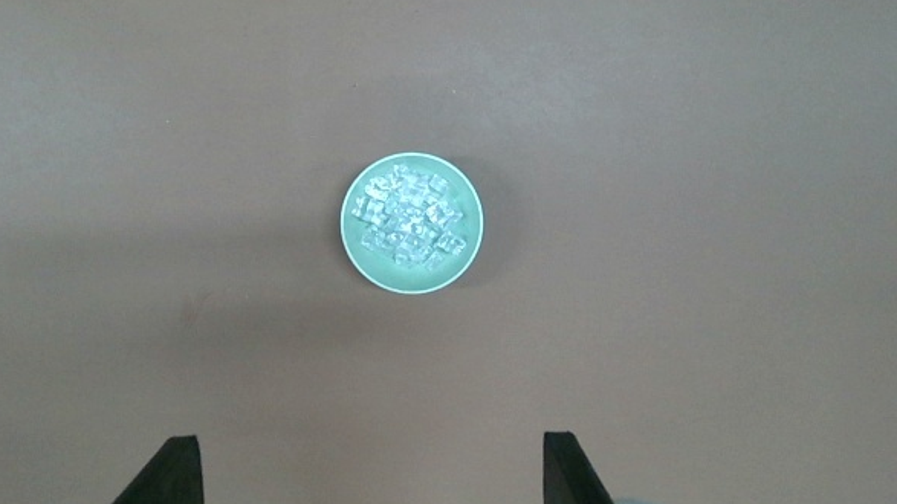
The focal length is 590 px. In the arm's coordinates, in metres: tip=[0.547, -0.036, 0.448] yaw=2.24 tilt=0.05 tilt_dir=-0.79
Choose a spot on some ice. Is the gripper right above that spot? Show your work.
Ice: pixel (411, 220)
Where the gripper would land: (419, 237)
Gap right in the picture ≈ -0.008 m
Gap up in the picture ≈ 0.018 m
Picture right, in the arm's axes = (cos(yaw), sin(yaw)) = (cos(2.24), sin(2.24)) = (-0.620, 0.784)
Picture up, in the arm's axes = (-sin(yaw), cos(yaw)) = (-0.784, -0.620)
Move = gap right × picture right + gap up × picture up = -0.008 × (-0.620, 0.784) + 0.018 × (-0.784, -0.620) = (-0.009, -0.017) m
Target = tip + move = (0.547, -0.036) + (-0.009, -0.017) = (0.538, -0.053) m
Length of the move = √((-0.009)² + (-0.017)²) = 0.019 m
Lined up (within 0.02 m)? 0.019 < 0.02, so yes
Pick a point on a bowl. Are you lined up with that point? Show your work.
Bowl: pixel (355, 245)
Where the gripper would land: (419, 237)
Gap right in the picture ≈ -0.063 m
Gap up in the picture ≈ -0.005 m
Picture right, in the arm's axes = (cos(yaw), sin(yaw)) = (cos(2.24), sin(2.24)) = (-0.620, 0.784)
Picture up, in the arm's axes = (-sin(yaw), cos(yaw)) = (-0.784, -0.620)
Move = gap right × picture right + gap up × picture up = -0.063 × (-0.620, 0.784) + (-0.005) × (-0.784, -0.620) = (0.043, -0.046) m
Target = tip + move = (0.547, -0.036) + (0.043, -0.046) = (0.590, -0.082) m
Length of the move = √(0.043² + (-0.046)²) = 0.063 m
Lined up (within 0.02 m)? 0.063 ≥ 0.02, so no
